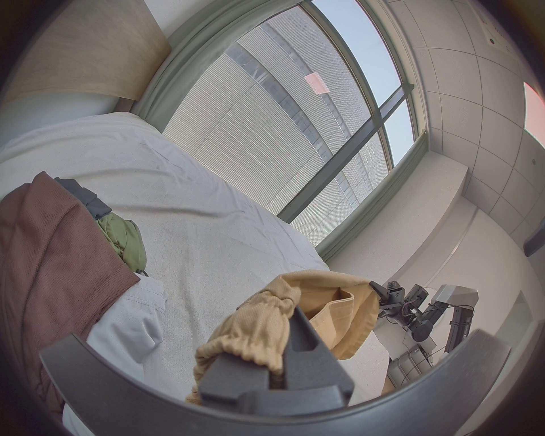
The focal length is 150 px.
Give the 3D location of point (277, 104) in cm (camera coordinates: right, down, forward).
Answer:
(3.9, -88.1, 96.4)

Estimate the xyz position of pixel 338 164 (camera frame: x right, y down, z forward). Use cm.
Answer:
(66.7, -54.7, 137.0)

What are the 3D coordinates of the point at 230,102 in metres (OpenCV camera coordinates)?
(-0.298, -0.814, 0.844)

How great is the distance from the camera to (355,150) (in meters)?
1.31

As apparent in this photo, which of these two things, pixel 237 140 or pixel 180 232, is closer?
pixel 180 232

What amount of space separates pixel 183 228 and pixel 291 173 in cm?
117.0

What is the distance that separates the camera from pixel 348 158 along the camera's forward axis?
4.407 feet

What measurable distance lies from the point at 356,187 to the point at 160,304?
201.0cm

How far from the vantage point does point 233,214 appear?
68.2cm

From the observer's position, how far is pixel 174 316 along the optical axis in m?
0.19

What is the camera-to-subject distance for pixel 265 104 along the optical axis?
3.075 feet

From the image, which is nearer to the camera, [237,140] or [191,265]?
[191,265]

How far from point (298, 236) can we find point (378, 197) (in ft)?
4.26

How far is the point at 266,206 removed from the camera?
4.762ft

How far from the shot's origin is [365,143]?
130.5 cm

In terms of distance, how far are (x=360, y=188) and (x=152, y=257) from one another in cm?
207.3

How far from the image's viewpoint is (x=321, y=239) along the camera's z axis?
1953mm

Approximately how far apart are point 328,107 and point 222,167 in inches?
43.16

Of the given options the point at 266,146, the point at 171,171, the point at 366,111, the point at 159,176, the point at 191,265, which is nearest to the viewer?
the point at 191,265

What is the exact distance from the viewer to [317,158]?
4.493 ft

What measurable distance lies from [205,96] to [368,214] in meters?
2.21

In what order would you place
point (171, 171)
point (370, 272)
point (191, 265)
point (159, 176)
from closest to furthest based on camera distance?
point (191, 265)
point (159, 176)
point (171, 171)
point (370, 272)

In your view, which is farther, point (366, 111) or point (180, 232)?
point (366, 111)
